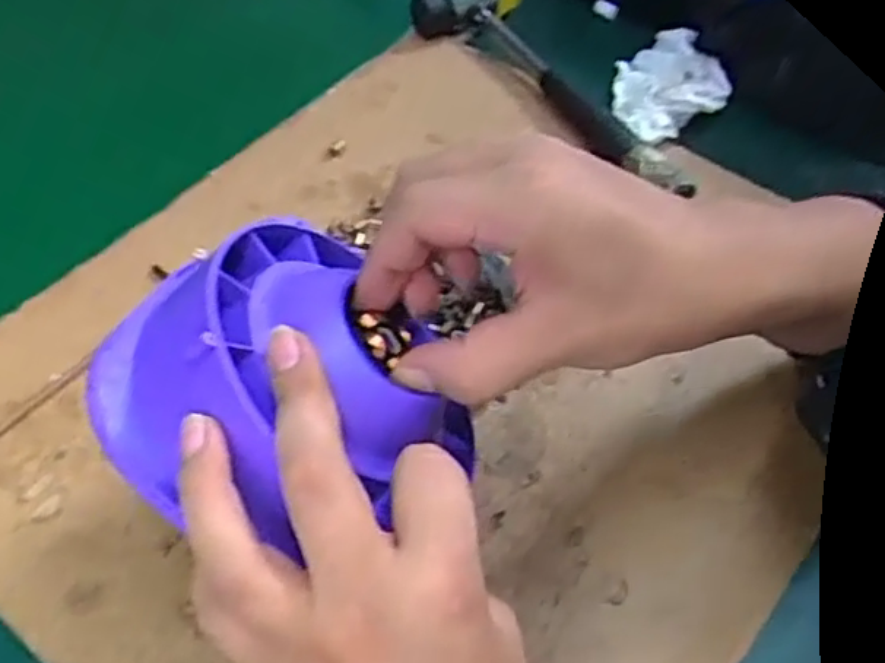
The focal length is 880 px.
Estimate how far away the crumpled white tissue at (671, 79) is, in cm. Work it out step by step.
Opposite edges: (622, 122), (716, 57)
True size ≈ 7.3 cm
Size in pixels = √((716 - 622)² + (122 - 57)²) = 114 px
Distance from the camera = focal length × true size / size in pixels = 880 × 7.3 / 114 = 56.4 cm
